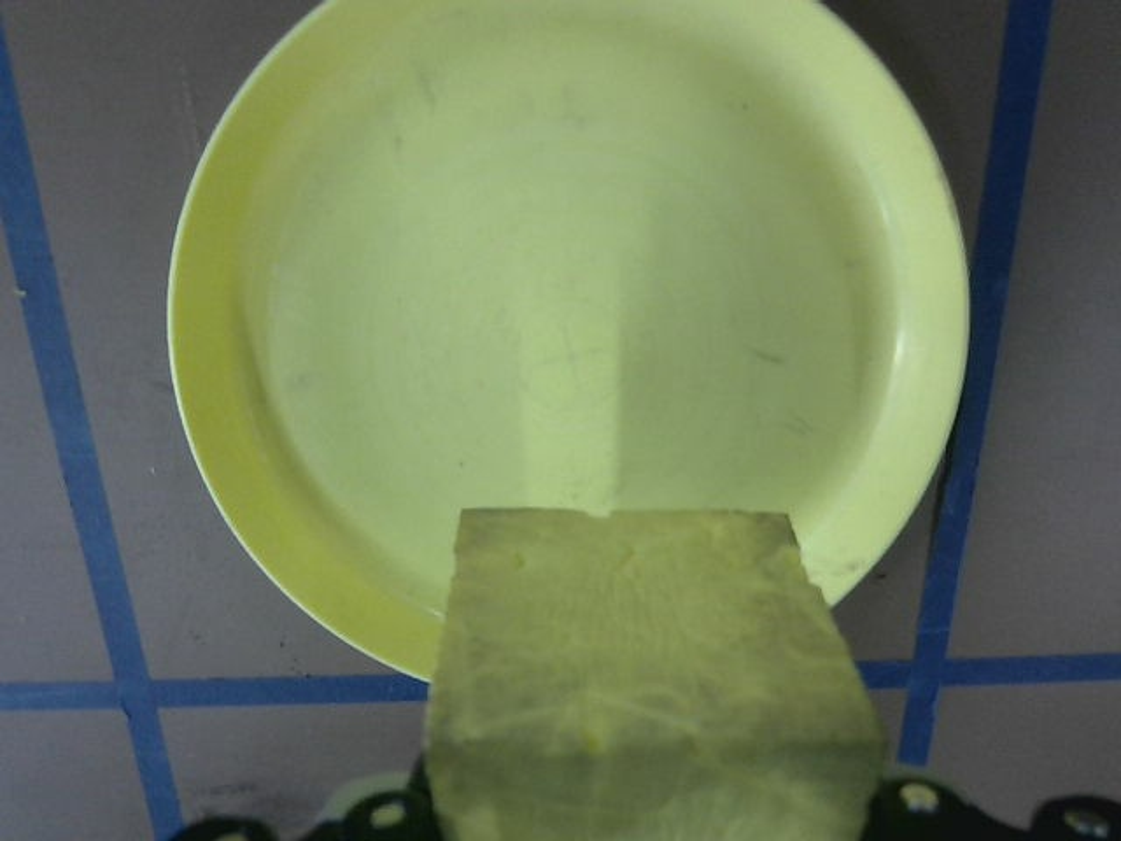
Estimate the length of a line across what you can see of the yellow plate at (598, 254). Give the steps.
Actual size ≈ 18.5 cm
Opposite edges: (170, 339), (965, 339)
Size in pixels = 965 − 170 = 795 px
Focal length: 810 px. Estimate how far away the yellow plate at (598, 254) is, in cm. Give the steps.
Distance from the camera = focal length × actual size / size in pixels = 810 × 18.5 / 795 = 18.8 cm
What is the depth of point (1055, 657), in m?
0.243
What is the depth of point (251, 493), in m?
0.203
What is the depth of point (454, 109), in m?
0.184
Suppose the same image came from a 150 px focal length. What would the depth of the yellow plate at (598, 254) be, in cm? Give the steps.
Distance from the camera = focal length × actual size / size in pixels = 150 × 18.5 / 795 = 3.5 cm
